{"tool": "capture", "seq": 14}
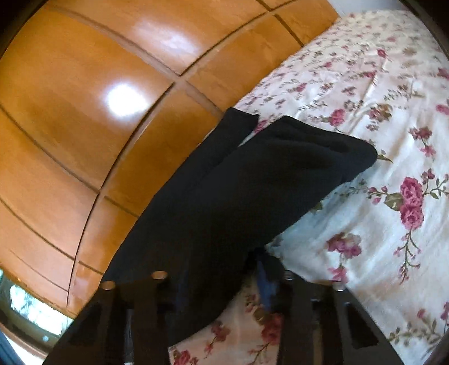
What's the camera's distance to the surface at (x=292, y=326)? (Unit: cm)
4.2 cm.

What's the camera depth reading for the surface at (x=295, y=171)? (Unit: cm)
11.7 cm.

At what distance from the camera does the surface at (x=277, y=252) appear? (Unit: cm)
10.3 cm.

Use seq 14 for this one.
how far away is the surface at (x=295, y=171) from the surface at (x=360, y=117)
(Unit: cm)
8.5 cm.

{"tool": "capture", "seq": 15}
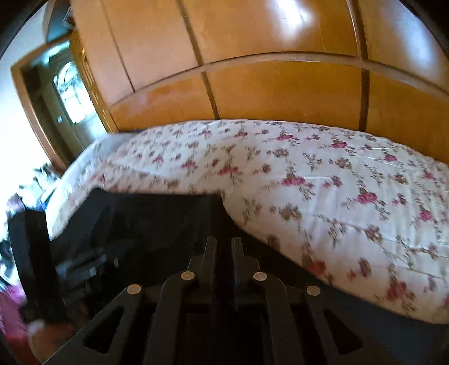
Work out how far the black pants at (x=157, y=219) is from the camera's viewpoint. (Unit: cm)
18.6 cm.

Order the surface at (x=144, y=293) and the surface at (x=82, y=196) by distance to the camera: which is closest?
The surface at (x=144, y=293).

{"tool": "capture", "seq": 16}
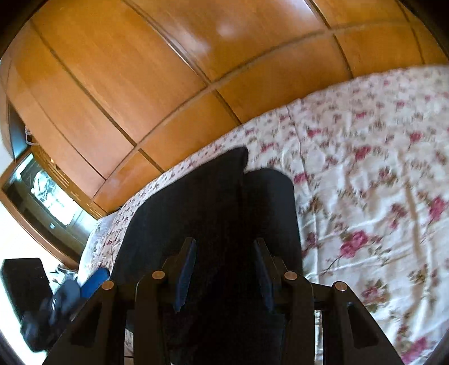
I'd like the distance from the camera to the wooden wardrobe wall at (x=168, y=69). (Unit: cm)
41.4 cm.

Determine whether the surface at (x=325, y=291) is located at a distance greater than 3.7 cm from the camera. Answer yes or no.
Yes.

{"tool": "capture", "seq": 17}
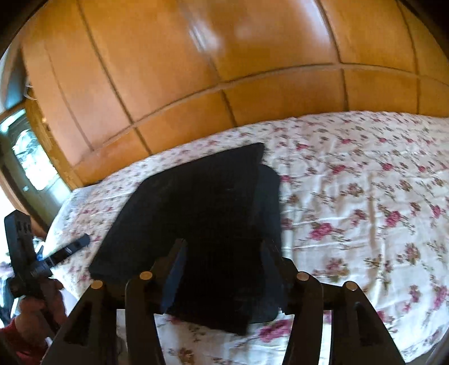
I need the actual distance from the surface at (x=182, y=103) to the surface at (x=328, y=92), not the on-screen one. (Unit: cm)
47.0 cm.

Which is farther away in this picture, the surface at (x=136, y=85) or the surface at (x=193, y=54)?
The surface at (x=136, y=85).

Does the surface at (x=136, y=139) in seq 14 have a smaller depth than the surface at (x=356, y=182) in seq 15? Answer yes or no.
No.

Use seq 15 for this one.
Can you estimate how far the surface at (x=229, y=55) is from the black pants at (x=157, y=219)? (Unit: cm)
38.3 cm.

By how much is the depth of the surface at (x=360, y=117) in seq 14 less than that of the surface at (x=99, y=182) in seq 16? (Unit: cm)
71.0 cm.

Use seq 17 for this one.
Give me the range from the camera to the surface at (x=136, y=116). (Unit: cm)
58.8 cm.

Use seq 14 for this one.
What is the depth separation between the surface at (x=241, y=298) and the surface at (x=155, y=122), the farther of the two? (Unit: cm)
29.6 cm.

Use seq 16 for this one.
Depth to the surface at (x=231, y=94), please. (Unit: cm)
44.6 cm.

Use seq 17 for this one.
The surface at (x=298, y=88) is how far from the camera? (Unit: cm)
43.0 cm.

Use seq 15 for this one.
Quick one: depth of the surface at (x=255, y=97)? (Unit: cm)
37.7 cm.

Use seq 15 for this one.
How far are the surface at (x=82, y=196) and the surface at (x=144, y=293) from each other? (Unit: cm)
44.3 cm.

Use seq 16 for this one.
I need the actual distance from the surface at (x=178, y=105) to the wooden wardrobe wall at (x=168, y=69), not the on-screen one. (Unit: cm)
12.2 cm.

